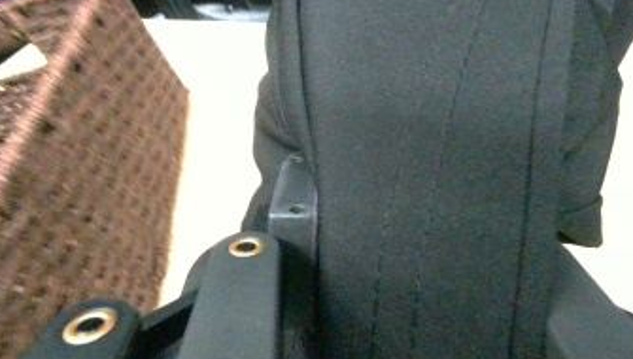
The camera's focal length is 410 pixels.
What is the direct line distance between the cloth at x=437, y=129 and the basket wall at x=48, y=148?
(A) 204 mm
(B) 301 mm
A
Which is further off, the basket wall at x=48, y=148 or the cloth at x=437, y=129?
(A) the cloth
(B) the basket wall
B
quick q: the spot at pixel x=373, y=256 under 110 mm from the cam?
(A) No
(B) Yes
B
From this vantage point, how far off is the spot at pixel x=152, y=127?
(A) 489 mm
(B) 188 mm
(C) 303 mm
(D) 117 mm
C
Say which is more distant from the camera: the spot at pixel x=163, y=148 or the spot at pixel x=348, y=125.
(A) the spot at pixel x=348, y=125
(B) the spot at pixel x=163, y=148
B
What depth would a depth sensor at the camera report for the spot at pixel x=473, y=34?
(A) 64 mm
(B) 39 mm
A
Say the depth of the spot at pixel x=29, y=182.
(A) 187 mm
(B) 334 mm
A
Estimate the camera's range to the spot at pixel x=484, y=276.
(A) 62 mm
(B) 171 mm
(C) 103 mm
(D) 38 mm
A
